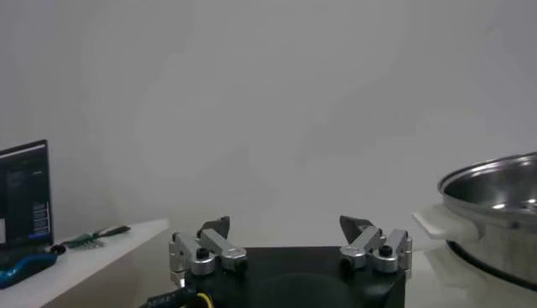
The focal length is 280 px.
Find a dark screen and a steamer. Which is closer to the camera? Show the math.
Dark screen: pixel (23, 197), depth ≈ 64.3 cm
Steamer: pixel (494, 213), depth ≈ 26.0 cm
Depths: 26.0 < 64.3
Closer to the camera: steamer
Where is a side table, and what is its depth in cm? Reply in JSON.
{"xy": [80, 260], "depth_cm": 46.6}
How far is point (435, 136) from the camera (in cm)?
62.7
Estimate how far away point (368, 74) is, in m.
0.638
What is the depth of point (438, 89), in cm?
61.7
